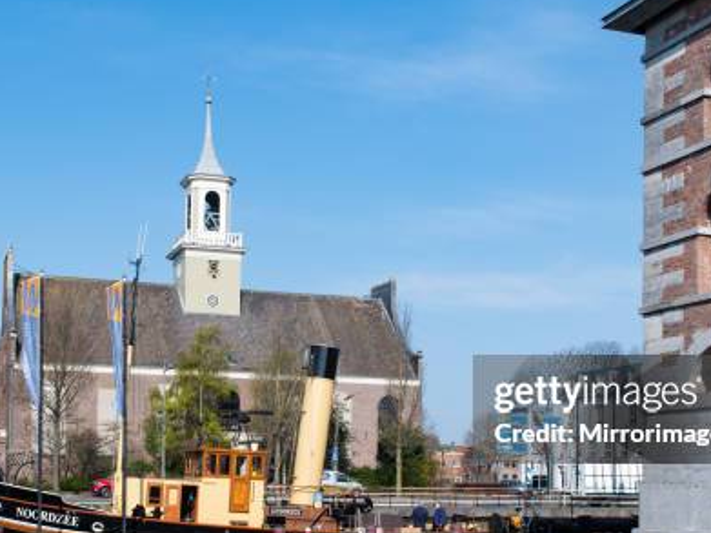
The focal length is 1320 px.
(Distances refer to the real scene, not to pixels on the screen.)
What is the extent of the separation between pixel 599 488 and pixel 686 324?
34539mm

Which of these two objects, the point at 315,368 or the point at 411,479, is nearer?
the point at 315,368

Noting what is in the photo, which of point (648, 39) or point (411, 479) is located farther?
point (411, 479)

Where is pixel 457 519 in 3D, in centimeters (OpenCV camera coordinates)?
(337, 836, 4353)

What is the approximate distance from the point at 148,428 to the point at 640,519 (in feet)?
162

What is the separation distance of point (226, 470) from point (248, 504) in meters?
1.25

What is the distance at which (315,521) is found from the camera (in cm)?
4066

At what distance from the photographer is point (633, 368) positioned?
126 feet

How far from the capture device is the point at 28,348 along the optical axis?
156ft

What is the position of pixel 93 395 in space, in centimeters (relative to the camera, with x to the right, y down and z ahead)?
(-1583, 781, 7992)

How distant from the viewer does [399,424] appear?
73666 mm

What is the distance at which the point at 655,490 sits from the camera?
28.1 m

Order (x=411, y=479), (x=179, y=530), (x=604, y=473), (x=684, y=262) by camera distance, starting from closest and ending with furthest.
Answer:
(x=684, y=262)
(x=179, y=530)
(x=604, y=473)
(x=411, y=479)

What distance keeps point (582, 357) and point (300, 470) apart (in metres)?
37.3

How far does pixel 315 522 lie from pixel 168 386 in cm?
4018

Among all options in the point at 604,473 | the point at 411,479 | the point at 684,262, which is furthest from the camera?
the point at 411,479

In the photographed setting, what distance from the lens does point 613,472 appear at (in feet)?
183

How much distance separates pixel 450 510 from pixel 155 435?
23267mm

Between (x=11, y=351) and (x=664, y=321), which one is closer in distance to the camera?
(x=664, y=321)

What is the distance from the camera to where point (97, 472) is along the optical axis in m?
76.0

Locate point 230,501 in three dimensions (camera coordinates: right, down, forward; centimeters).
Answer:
(-374, 700, 3936)

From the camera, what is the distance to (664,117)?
29.7 meters

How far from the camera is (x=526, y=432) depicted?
2998cm
